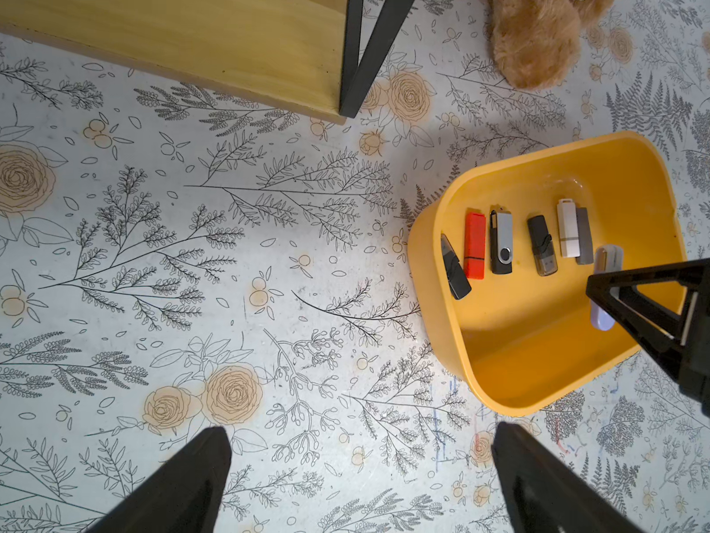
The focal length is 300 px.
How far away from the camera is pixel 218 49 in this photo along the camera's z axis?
8.13 inches

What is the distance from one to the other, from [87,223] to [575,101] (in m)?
0.45

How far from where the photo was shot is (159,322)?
7.84 inches

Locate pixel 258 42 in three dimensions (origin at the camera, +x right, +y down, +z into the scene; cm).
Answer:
(-6.9, -14.9, 21.4)

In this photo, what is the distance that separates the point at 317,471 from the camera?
0.23 m

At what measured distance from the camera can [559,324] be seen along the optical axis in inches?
11.67

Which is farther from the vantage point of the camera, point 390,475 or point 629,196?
point 629,196

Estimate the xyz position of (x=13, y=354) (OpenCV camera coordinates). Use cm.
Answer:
(-20.1, 4.8, 17.6)

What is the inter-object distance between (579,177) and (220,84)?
0.34m

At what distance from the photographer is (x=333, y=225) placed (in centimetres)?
23.8

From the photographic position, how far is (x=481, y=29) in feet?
0.94

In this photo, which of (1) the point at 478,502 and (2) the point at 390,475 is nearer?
(2) the point at 390,475

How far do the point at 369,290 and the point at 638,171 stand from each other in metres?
0.26

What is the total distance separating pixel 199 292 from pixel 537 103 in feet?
1.16

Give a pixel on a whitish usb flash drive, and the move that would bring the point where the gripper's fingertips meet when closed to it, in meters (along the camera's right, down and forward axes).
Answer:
(609, 258), offset (0.195, -0.057, 0.135)

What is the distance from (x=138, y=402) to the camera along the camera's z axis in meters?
0.19

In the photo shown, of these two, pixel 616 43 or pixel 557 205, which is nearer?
pixel 557 205

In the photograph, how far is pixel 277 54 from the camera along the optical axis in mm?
218

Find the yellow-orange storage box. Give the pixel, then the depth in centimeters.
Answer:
(524, 405), 20.8 centimeters
